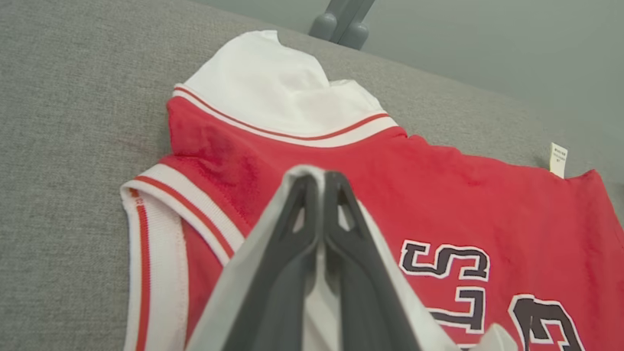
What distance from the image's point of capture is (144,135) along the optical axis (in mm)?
199

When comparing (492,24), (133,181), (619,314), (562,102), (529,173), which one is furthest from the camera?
(562,102)

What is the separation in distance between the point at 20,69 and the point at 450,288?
0.270 meters

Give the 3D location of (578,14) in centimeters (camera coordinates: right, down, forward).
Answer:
(51.6, -31.2, 70.2)

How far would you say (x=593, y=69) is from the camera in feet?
2.748

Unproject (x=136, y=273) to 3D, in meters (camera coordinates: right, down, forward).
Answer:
(-0.075, 0.042, 0.159)

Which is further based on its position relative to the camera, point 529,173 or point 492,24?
point 492,24

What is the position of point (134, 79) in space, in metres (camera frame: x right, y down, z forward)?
(-0.106, -0.057, 0.218)

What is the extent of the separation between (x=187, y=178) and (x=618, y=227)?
0.396 meters

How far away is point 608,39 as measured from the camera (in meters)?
0.766

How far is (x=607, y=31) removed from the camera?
2.456 ft

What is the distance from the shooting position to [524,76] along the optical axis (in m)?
0.825

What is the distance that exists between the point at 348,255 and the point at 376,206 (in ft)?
0.519

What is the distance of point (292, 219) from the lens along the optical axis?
0.286 feet

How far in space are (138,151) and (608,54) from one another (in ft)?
3.273

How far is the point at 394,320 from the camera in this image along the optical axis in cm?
6.5

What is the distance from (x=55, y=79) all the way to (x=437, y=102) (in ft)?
1.045

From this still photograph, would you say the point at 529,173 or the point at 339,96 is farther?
the point at 529,173

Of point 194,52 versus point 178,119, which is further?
point 194,52

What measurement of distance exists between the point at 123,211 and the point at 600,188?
0.418m

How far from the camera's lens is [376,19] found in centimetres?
65.7

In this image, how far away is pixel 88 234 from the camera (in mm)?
161

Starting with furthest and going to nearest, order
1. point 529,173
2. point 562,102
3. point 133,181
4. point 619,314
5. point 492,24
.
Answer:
point 562,102 → point 492,24 → point 529,173 → point 619,314 → point 133,181
